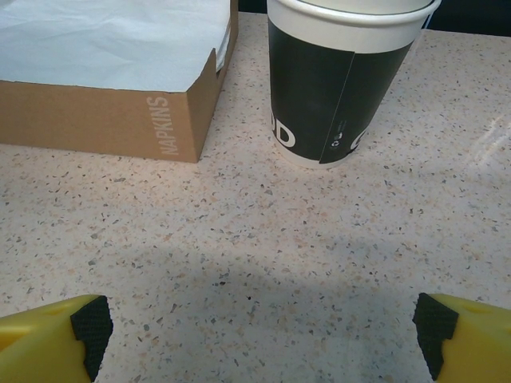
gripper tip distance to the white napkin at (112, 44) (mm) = 236
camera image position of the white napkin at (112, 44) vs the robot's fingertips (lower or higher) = higher
